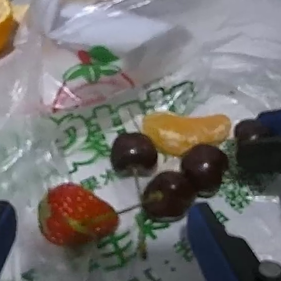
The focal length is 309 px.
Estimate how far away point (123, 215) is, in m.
0.17
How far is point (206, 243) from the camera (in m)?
0.09
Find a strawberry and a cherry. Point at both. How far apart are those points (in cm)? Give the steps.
Strawberry: at (77, 220), depth ≈ 13.9 cm
Cherry: at (166, 194), depth ≈ 14.8 cm
Offset in the image plane ≈ 4.5 cm
Depth offset = 14.8 - 13.9 = 0.9 cm
Total distance = √(offset in the image plane² + depth offset²) = √(4.5² + 0.9²) = 4.6 cm
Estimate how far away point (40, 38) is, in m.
0.16
